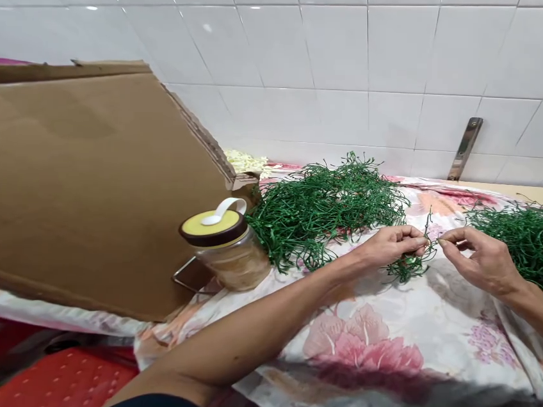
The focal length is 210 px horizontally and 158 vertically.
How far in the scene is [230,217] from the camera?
332mm

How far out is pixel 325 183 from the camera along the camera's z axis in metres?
0.499

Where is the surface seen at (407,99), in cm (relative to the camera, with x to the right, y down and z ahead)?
(31.6, -36.2, 43.9)

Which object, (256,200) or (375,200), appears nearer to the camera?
(375,200)

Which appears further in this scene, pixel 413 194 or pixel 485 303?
pixel 413 194

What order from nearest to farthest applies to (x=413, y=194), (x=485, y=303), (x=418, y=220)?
(x=485, y=303)
(x=418, y=220)
(x=413, y=194)

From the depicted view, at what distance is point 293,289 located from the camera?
30.8cm

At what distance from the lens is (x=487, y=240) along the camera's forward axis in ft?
0.621

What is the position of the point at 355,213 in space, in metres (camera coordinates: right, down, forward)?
(0.162, 0.030, 0.428)

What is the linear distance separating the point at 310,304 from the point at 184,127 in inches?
14.92

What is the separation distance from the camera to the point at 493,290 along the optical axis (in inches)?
6.96

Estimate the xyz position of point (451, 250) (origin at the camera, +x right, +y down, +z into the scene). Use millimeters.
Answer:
(241, 96, 228)

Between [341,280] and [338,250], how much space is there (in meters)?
0.146

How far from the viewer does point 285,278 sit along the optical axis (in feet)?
1.366

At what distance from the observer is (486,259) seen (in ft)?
0.606

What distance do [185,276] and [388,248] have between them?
318 mm

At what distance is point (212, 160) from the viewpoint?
17.27 inches

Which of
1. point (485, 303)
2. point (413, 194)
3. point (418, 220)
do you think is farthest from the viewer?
point (413, 194)

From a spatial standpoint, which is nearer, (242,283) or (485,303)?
(485,303)

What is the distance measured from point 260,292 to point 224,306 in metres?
0.057

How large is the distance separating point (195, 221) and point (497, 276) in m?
0.396

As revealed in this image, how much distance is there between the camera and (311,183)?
19.98 inches

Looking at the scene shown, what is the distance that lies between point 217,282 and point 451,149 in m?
0.695
